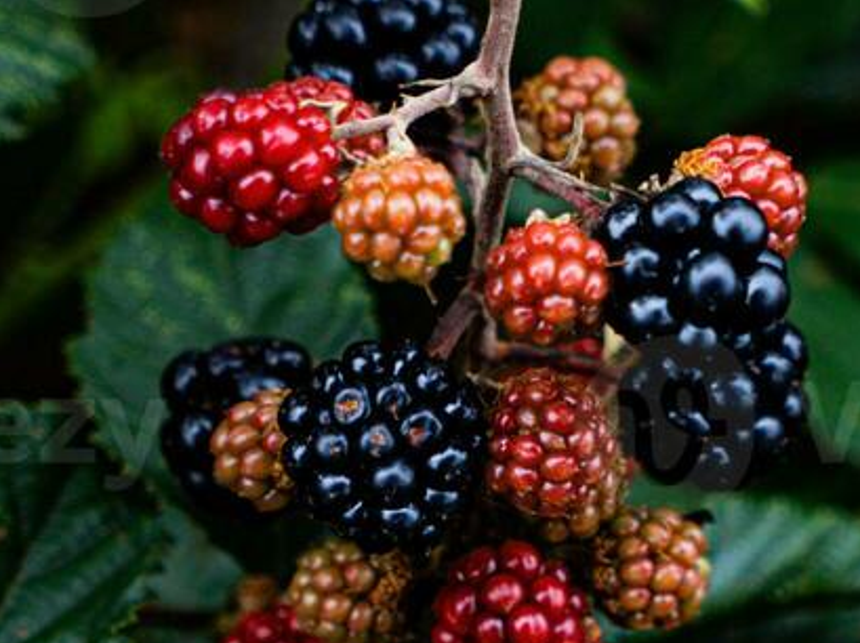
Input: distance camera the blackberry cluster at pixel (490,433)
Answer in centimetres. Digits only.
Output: 23.8
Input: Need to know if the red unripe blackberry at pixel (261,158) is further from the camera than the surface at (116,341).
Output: nope
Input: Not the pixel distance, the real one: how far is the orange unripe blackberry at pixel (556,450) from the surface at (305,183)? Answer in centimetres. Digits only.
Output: 3.5
